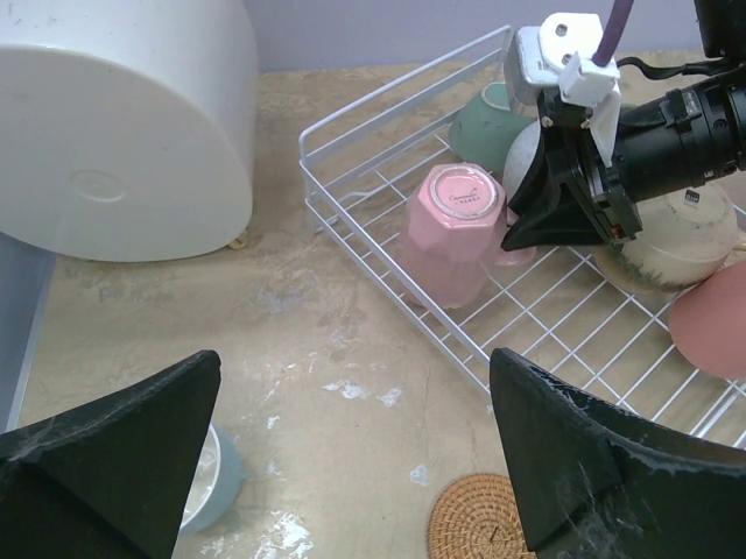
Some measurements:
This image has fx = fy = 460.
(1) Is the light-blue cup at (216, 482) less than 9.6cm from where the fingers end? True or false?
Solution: False.
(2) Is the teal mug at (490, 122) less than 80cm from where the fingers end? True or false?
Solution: True.
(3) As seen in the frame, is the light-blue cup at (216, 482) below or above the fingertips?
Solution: Below.
